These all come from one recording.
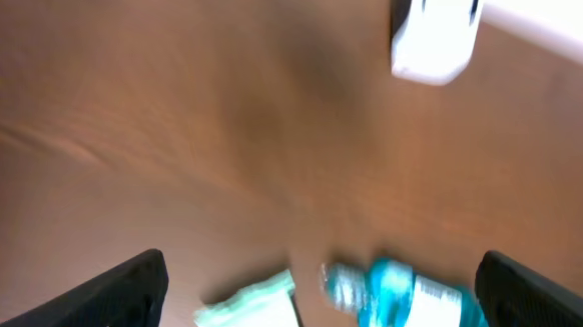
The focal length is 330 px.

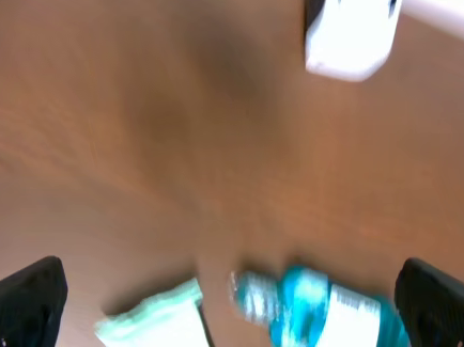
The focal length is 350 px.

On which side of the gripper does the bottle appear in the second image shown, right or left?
right
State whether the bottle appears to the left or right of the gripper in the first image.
right
